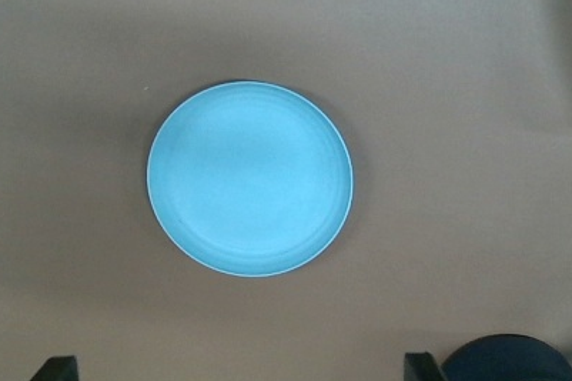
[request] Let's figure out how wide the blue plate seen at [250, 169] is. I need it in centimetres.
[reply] ~20.2 centimetres
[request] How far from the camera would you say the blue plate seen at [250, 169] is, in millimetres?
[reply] ~547 millimetres
